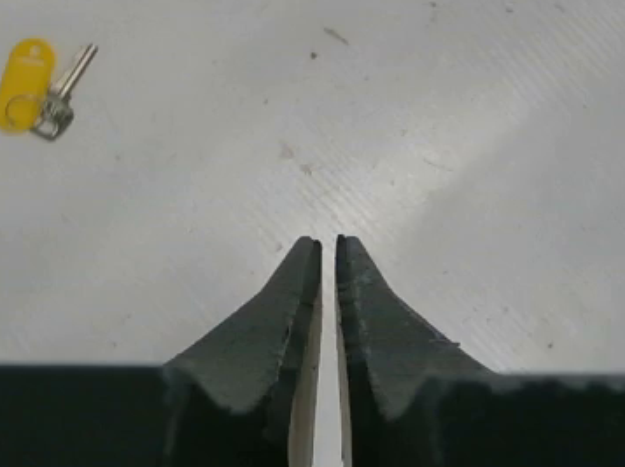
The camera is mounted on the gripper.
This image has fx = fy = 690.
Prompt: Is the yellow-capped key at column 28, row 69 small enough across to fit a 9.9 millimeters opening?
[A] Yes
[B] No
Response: [B]

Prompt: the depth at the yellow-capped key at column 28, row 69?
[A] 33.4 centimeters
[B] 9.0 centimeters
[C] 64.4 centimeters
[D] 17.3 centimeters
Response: [A]

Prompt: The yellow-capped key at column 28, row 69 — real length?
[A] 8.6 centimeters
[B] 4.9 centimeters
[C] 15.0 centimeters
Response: [B]

